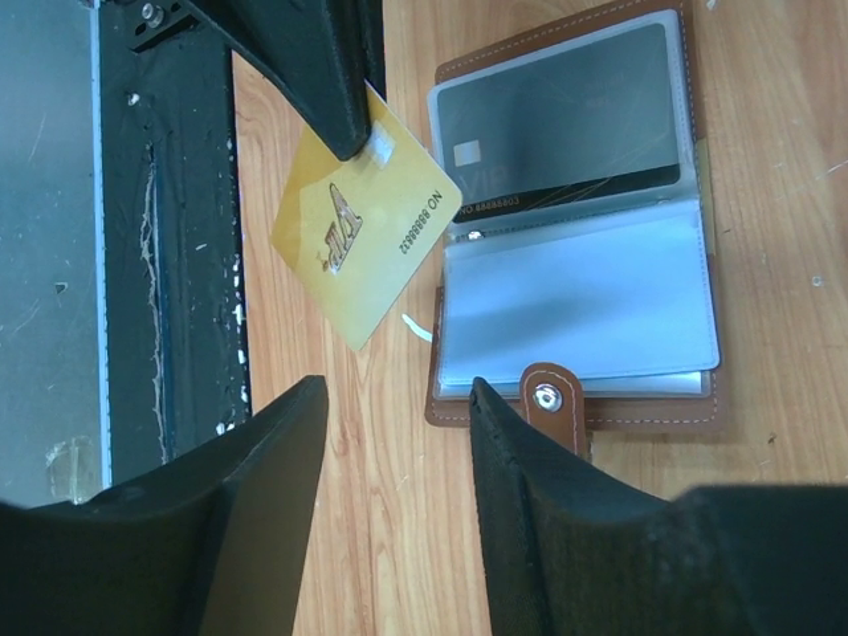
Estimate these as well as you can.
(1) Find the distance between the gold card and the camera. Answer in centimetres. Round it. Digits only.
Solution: 16
